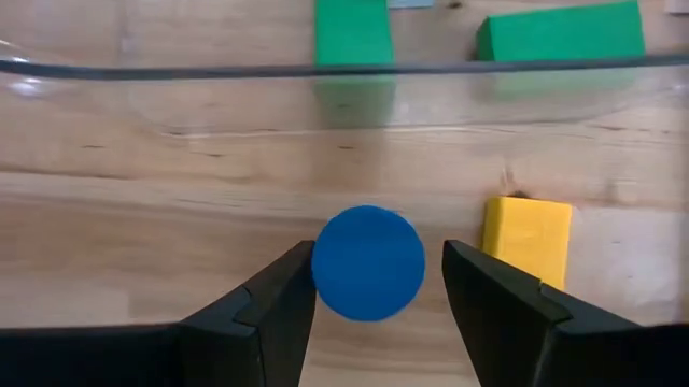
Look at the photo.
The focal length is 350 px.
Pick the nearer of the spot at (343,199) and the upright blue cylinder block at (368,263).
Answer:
the upright blue cylinder block at (368,263)
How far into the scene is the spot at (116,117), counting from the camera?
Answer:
157 millimeters
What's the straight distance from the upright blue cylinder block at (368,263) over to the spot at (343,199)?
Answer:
65 millimeters
